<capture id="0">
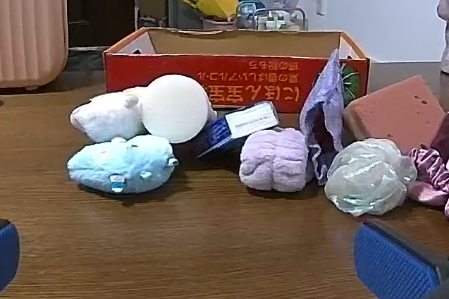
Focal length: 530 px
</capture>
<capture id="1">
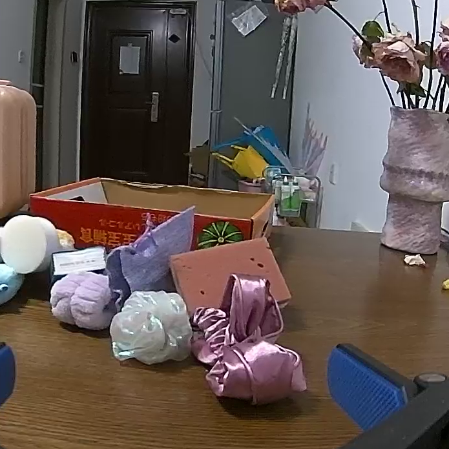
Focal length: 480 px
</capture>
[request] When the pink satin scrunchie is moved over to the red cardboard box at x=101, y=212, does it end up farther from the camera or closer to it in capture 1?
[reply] Farther.
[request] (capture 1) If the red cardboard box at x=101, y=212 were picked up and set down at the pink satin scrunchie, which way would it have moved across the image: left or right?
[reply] Right.
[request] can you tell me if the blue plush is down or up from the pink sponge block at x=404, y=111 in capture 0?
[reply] Down.
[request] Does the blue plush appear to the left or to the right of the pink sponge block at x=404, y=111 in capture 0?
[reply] Left.
